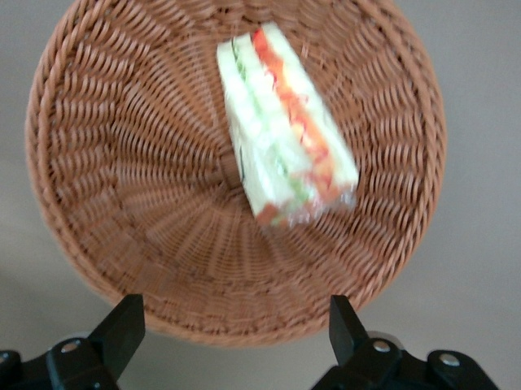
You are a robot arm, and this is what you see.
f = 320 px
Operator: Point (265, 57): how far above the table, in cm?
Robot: Roughly 5.2 centimeters
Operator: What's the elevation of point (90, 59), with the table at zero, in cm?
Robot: Roughly 4.0 centimeters
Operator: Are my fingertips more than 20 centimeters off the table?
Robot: No
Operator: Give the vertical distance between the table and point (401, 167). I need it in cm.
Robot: Roughly 3.2 centimeters
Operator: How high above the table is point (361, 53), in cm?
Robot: Roughly 2.9 centimeters
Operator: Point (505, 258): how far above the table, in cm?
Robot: Roughly 0.0 centimeters
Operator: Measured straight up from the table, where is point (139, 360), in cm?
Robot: Roughly 0.0 centimeters
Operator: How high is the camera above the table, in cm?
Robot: Roughly 27.3 centimeters
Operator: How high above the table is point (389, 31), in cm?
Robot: Roughly 5.0 centimeters
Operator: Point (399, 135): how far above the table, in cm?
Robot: Roughly 3.2 centimeters
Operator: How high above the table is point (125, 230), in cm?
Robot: Roughly 1.8 centimeters
